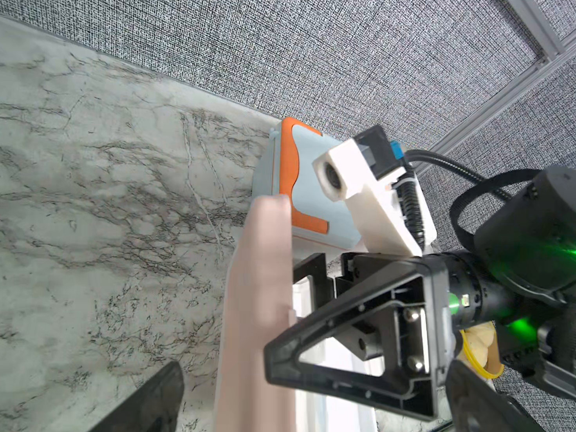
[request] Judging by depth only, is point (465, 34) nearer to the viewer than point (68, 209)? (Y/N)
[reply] N.
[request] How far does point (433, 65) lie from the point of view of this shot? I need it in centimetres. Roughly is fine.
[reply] 67 centimetres.
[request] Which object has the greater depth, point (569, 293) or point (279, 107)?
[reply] Point (279, 107).
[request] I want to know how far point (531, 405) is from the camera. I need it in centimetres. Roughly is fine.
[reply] 60 centimetres.
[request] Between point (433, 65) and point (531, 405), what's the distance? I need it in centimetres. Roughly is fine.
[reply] 85 centimetres.
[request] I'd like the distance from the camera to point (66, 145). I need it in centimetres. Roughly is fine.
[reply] 42 centimetres.
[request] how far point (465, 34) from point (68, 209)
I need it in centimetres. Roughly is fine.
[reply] 86 centimetres.
